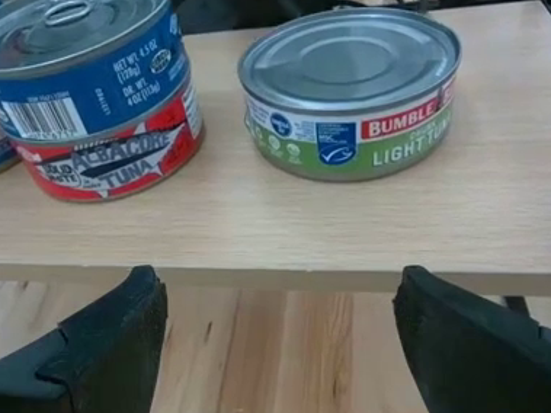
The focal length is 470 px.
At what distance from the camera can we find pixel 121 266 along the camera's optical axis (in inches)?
6.34

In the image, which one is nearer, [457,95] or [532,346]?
[532,346]

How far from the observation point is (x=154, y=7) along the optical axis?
0.170m

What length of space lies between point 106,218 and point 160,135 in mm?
39

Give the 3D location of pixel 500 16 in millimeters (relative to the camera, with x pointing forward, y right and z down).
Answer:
(273, 125, -106)

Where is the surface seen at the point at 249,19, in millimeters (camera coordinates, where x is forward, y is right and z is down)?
(315, -18, -125)

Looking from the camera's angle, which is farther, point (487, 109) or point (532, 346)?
point (487, 109)

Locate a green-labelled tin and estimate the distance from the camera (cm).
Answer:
(355, 89), 16.7 cm

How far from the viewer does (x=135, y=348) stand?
81 mm

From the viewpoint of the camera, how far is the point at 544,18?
0.266 metres

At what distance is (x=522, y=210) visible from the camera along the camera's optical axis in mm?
162

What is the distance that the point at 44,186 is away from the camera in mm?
190

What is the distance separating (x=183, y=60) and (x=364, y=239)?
0.328 feet

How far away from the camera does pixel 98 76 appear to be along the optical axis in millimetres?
156

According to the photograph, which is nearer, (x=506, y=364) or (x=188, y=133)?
(x=506, y=364)

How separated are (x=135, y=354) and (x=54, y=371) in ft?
0.076

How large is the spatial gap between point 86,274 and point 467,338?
13.1cm

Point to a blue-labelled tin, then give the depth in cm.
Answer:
(87, 82), 15.5 cm

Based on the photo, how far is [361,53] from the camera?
187 mm
